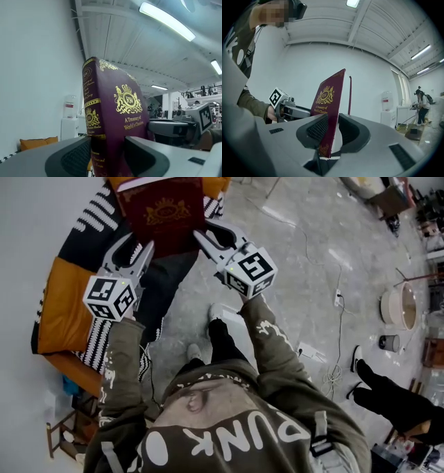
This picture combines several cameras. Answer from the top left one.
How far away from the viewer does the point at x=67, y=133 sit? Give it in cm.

Its depth is about 117.4 cm.

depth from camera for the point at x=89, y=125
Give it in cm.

8.9 cm or so.

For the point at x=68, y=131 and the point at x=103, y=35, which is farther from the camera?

Probably the point at x=103, y=35.

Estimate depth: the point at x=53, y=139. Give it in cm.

Its depth is about 69.0 cm.

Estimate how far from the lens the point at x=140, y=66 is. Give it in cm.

The camera is 295.4 cm from the point at x=140, y=66.

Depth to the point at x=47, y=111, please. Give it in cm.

I'd estimate 83.9 cm.

